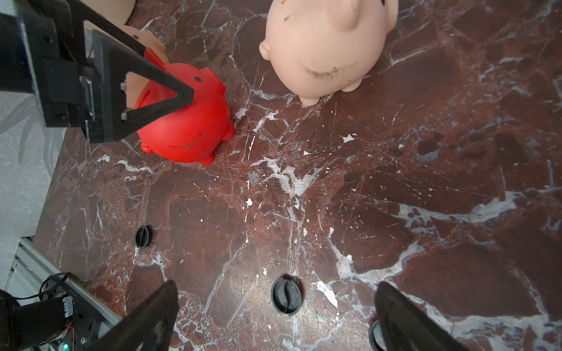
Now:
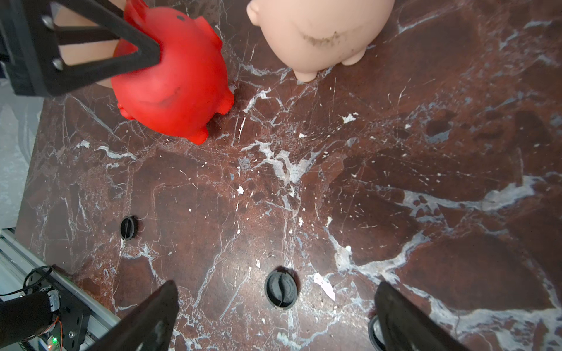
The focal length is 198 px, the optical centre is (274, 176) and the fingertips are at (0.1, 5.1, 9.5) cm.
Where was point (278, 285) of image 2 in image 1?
[284, 292]
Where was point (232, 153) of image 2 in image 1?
[242, 168]
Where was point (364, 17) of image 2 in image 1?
[359, 55]
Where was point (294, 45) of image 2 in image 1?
[299, 77]
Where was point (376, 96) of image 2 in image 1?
[372, 119]
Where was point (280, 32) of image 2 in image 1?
[287, 66]
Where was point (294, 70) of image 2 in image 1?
[299, 95]
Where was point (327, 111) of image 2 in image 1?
[329, 131]
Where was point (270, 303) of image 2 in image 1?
[276, 309]
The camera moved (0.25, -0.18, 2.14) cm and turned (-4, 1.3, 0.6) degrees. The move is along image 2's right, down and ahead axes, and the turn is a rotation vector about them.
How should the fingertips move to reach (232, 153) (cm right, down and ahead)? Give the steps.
Match in image 1: (242, 168)
Lens distortion: small
With the camera's turn undone = (242, 168) rotated by (4, -1.3, -0.6) degrees = (237, 154)
Disparity in x = 237 - 232 = 5 px, too small to triangulate
Depth ≈ 25.2 cm
Right of the camera = (x - centre x) × depth / focal length = (232 - 274) × 25.2 / 198 = -5.3 cm
Down from the camera = (y - centre y) × depth / focal length = (153 - 176) × 25.2 / 198 = -2.9 cm
Offset = (right, down, depth) - fingertips = (-5.3, -2.9, 25.2) - (0.1, 5.1, 9.5) = (-5.4, -8.0, 15.7) cm
Between the fingers? no
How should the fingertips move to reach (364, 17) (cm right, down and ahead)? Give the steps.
Match in image 1: (359, 55)
Lens distortion: small
With the camera's turn undone = (359, 55) rotated by (4, -1.3, -0.6) degrees = (356, 36)
Disparity in y = 36 - 17 = 19 px
Pixels from centre = 36 - 176 = -140 px
Depth = (focal length × move down - pixels from centre × move ahead) / disparity = (198 × (-0.18) - (-140) × 2.14) / 19 = (-35.64 - (-299.6)) / 19 = 263.96 / 19 = 13.9 cm
Right of the camera ≈ 6.4 cm
Down from the camera ≈ -10.5 cm
Offset = (right, down, depth) - fingertips = (6.4, -10.5, 13.9) - (0.1, 5.1, 9.5) = (6.3, -15.6, 4.4) cm
Between the fingers? no
